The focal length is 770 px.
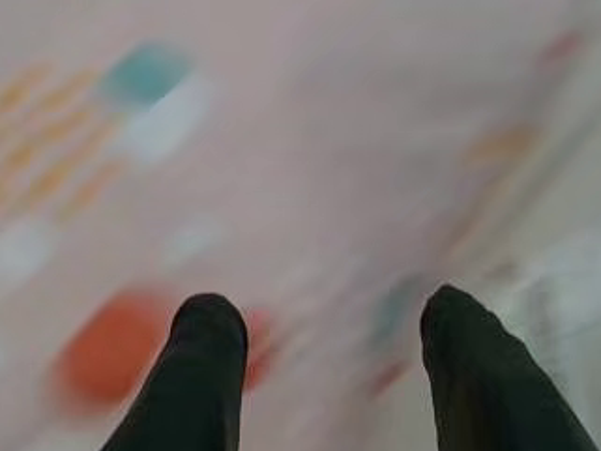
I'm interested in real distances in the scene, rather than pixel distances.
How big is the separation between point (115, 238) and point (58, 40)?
0.249ft

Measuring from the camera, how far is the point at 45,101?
0.776ft

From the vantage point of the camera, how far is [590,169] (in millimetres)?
395

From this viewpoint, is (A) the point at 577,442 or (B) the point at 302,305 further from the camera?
(B) the point at 302,305

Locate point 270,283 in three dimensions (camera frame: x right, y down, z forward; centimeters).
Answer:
(-0.9, 1.7, 22.9)

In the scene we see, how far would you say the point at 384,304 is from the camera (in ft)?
0.849

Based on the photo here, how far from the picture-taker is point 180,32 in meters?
0.258

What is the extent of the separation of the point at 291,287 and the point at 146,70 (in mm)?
86

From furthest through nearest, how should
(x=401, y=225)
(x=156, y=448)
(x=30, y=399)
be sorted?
(x=401, y=225), (x=30, y=399), (x=156, y=448)

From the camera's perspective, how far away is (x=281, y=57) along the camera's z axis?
10.35 inches

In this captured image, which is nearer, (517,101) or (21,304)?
(21,304)

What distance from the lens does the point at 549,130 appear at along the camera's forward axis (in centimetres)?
40.7

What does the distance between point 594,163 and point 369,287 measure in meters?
0.203

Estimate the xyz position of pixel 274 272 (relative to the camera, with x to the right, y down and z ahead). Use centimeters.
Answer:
(-0.8, 1.4, 23.1)

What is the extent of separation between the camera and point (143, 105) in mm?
241

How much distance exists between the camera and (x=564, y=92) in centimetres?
42.1

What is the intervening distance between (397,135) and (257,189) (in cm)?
6.3

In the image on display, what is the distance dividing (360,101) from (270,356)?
9.7 centimetres

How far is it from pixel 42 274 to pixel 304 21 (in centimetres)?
12.9

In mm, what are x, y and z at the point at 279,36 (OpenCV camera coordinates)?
(-8, -67, 267)

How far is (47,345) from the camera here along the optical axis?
20.6 centimetres

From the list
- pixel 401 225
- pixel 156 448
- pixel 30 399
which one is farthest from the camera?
pixel 401 225
